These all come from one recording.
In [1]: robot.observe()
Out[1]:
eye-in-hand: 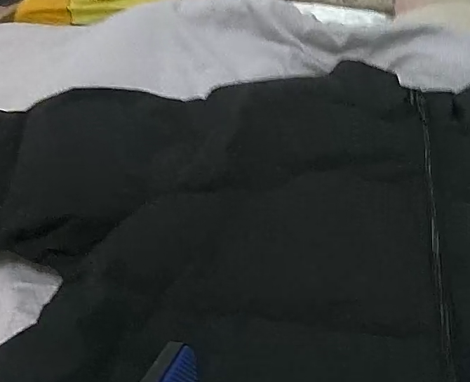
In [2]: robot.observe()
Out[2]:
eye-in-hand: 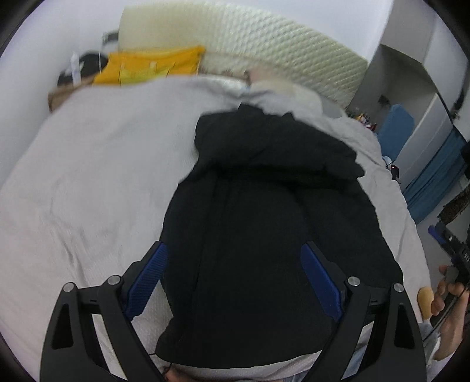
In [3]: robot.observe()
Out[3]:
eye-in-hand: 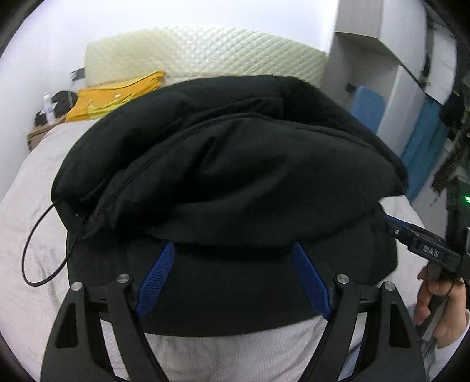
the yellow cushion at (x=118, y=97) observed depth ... 74.8 centimetres
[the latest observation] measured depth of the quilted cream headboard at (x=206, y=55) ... 87.3 centimetres
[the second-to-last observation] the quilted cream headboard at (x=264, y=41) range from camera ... 78.6 centimetres
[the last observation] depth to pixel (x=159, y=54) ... 78.7 centimetres
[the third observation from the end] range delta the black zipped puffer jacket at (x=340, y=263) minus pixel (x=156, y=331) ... 4.3 centimetres
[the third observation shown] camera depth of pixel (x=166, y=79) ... 91.1 centimetres
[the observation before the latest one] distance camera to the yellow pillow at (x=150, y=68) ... 70.2 centimetres
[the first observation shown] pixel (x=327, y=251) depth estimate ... 28.8 centimetres
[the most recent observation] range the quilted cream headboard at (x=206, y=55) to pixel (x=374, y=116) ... 121.0 centimetres
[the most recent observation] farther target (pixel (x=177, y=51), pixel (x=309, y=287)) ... pixel (x=177, y=51)
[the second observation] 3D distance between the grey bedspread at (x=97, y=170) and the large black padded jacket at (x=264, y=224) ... 39.8 centimetres
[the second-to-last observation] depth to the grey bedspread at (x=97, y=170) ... 34.3 centimetres
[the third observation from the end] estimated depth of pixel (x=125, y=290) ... 25.0 centimetres
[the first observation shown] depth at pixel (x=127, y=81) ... 52.8 centimetres
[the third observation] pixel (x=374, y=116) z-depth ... 89.2 centimetres
